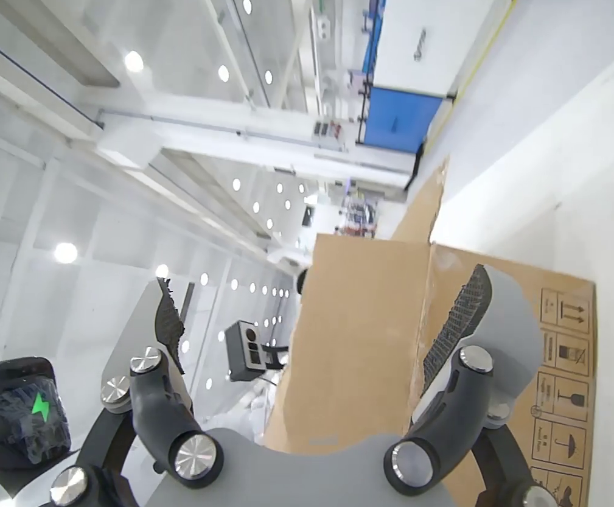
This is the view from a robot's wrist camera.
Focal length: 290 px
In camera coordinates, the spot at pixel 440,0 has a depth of 2499 mm.
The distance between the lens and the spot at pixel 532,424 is 229 mm.
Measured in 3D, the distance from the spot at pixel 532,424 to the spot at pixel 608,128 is 295 mm.
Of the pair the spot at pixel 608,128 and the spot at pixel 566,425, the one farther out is the spot at pixel 608,128.
